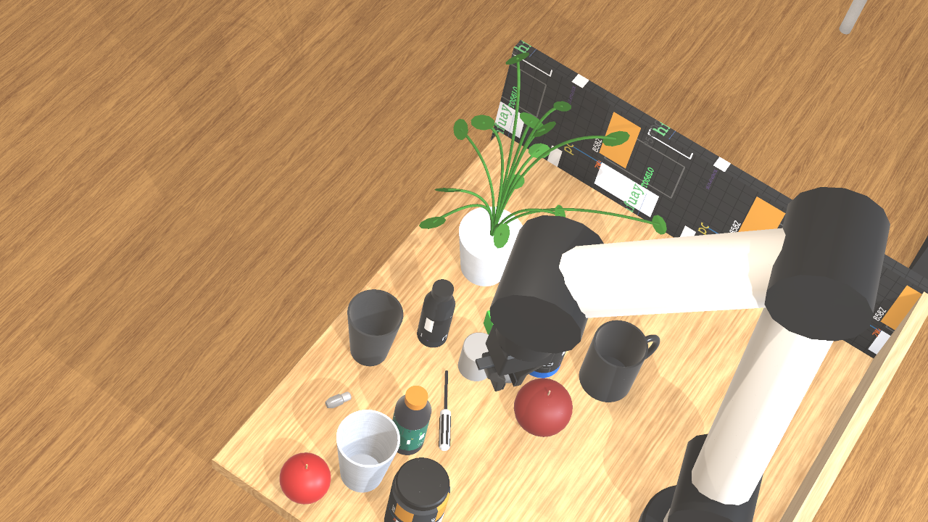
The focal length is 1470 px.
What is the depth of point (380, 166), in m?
3.044
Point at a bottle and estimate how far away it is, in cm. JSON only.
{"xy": [436, 315], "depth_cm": 204.2}
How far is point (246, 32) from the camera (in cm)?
319.3
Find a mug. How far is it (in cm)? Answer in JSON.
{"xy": [618, 351], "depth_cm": 212.8}
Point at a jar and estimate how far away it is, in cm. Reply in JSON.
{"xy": [418, 492], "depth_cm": 184.5}
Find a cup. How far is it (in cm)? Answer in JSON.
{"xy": [373, 321], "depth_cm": 208.7}
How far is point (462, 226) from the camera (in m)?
2.132
